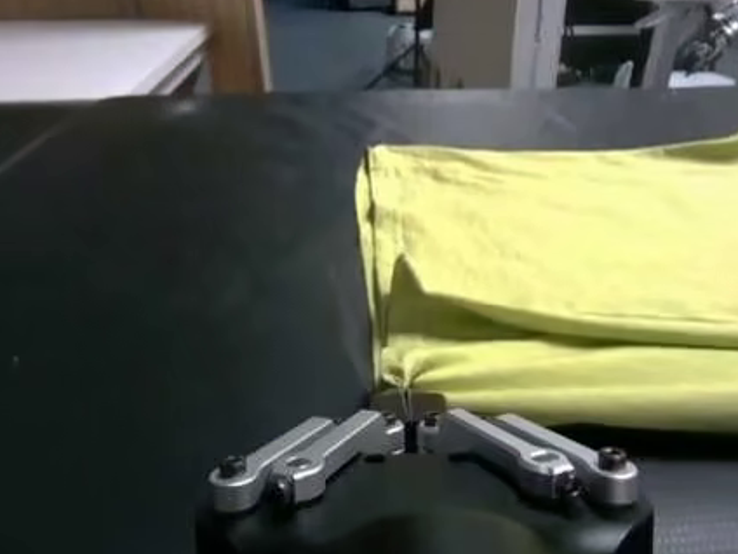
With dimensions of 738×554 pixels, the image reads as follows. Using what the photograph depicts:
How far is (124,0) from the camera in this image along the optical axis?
1329 millimetres

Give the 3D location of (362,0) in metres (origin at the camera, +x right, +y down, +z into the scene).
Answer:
(-0.061, -2.886, 5.908)

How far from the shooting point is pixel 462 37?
155.1 centimetres

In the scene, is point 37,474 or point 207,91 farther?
point 207,91

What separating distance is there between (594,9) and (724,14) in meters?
1.85

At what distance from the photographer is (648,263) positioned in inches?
13.31

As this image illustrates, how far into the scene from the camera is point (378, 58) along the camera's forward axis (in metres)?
4.21

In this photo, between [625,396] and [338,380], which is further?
[338,380]

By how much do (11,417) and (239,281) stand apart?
0.433 ft

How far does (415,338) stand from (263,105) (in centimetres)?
43.2

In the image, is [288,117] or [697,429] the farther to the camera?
[288,117]

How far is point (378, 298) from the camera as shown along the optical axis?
0.32 meters

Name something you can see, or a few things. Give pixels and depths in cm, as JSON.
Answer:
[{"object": "T-shirt", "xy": [641, 246], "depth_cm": 35.6}]

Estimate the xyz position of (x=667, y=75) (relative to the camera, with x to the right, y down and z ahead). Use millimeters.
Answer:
(817, -549, 1523)

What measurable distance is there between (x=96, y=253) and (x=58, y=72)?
567 mm

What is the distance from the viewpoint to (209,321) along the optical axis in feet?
1.01

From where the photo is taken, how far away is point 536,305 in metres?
0.30

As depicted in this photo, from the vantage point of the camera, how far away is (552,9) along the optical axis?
118.8 cm
